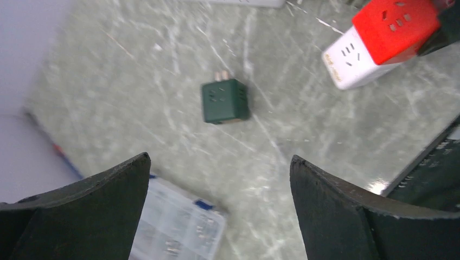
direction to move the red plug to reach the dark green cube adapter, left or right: left
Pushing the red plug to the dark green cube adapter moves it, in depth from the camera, farther
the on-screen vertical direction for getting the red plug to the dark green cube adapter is down
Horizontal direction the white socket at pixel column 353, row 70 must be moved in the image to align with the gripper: left.
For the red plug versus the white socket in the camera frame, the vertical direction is up.
